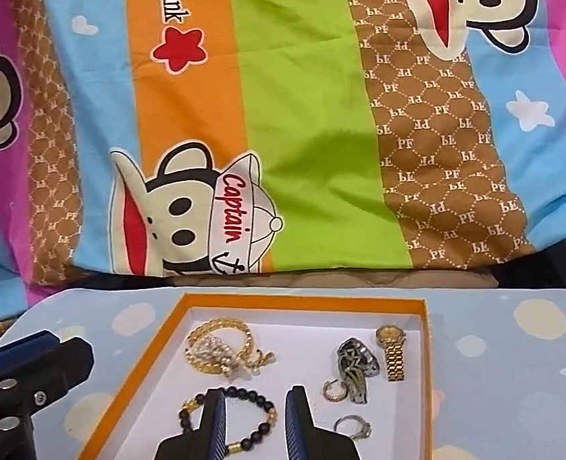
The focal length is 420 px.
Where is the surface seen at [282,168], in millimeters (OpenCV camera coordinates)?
(0, -71, 482)

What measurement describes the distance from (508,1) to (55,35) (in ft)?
2.00

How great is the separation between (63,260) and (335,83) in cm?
41.4

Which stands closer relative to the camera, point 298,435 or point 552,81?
point 298,435

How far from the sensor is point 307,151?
473 millimetres

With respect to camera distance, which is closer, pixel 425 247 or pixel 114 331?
pixel 114 331

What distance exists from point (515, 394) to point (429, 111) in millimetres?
323

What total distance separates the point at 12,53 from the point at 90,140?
26.3cm

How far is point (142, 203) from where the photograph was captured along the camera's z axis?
47.6 cm

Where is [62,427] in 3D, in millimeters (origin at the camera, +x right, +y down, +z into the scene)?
(-177, 153, 275)

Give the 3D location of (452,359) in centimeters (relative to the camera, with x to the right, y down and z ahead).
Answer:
(13.0, 9.3, 28.8)

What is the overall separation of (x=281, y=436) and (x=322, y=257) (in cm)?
23.9

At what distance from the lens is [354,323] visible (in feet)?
1.09

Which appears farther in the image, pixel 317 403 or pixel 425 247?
pixel 425 247

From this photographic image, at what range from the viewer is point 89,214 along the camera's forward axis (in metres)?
0.52

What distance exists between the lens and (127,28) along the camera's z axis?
1.569 ft

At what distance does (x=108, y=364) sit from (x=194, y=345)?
3.28 inches

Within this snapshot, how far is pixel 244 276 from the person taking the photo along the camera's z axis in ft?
1.56

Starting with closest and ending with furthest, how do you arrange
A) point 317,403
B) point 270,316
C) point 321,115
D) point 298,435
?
1. point 298,435
2. point 317,403
3. point 270,316
4. point 321,115

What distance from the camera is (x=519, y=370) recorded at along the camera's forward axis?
0.27 meters

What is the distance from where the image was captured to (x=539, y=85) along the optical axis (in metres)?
0.45

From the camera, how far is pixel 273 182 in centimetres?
48.5

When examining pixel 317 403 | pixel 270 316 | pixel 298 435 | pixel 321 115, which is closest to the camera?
pixel 298 435
